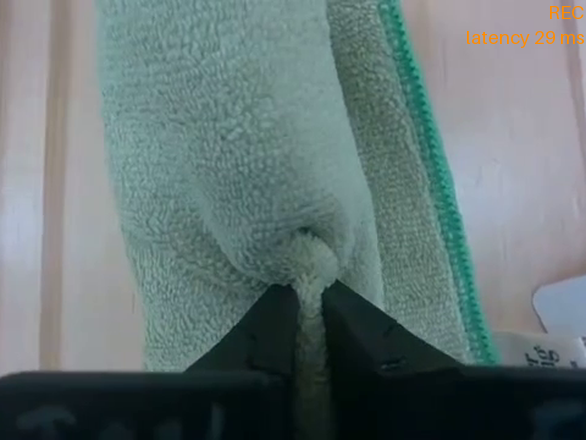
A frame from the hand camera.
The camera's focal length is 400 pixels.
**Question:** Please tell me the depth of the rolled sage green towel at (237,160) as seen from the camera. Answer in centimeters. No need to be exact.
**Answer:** Roughly 10 centimetres.

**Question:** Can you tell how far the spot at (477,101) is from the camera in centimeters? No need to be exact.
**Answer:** Estimated at 13 centimetres.

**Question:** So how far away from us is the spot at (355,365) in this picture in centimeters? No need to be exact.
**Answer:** Roughly 7 centimetres.

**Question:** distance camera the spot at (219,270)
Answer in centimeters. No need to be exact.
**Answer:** It's roughly 11 centimetres from the lens.

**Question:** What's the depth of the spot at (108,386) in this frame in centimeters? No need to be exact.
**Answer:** Maybe 3 centimetres.

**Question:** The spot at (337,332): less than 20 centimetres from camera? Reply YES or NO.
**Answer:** YES

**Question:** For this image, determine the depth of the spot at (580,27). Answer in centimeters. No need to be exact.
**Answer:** Maybe 13 centimetres.

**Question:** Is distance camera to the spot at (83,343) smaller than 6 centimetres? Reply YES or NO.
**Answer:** NO

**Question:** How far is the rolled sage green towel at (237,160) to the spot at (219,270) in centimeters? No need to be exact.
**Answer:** Roughly 3 centimetres in a straight line.

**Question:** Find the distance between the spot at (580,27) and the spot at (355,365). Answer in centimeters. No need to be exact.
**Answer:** The distance is about 13 centimetres.

